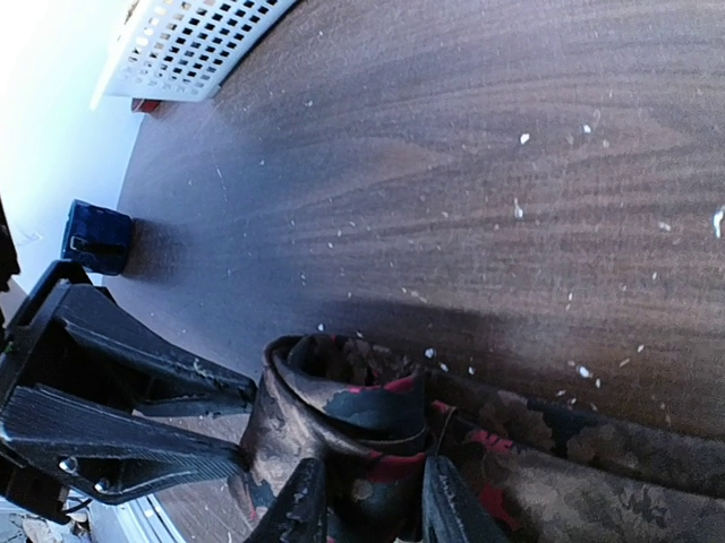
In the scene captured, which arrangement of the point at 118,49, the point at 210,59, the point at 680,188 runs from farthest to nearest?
the point at 210,59 → the point at 118,49 → the point at 680,188

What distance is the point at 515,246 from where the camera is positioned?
0.11 meters

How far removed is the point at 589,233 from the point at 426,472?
0.256ft

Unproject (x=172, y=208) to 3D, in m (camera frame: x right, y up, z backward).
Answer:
(-0.182, 0.056, -0.325)

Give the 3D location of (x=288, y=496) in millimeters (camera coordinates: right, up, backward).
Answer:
(-17, -49, -71)

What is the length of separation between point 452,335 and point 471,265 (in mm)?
24

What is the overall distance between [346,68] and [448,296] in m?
0.14

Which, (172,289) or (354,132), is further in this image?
(172,289)

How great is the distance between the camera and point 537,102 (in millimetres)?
113

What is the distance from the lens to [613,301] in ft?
0.29

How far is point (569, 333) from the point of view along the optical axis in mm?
96

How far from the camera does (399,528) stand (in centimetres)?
8.6

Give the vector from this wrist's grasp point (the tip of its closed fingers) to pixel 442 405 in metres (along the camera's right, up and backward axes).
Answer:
(0.022, 0.012, -0.021)

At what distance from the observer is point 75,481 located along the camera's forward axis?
0.10 m

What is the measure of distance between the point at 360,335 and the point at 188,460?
0.256 feet

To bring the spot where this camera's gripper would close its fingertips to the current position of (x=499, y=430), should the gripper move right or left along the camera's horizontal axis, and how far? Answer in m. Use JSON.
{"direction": "right", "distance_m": 0.036}

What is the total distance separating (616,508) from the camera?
0.222 feet

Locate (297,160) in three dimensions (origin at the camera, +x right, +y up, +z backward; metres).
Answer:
(-0.038, 0.058, -0.198)

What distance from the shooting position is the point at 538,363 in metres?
0.10

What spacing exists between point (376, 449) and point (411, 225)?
0.268ft

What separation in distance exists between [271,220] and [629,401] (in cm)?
18.3

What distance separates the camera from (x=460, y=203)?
128mm

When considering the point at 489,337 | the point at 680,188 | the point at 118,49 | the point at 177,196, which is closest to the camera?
the point at 680,188

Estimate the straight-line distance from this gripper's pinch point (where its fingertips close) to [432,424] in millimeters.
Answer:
27

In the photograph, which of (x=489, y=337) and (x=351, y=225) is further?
(x=351, y=225)

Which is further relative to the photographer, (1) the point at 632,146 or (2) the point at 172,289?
(2) the point at 172,289

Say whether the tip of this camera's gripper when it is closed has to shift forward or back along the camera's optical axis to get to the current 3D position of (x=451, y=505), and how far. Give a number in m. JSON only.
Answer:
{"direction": "back", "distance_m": 0.025}
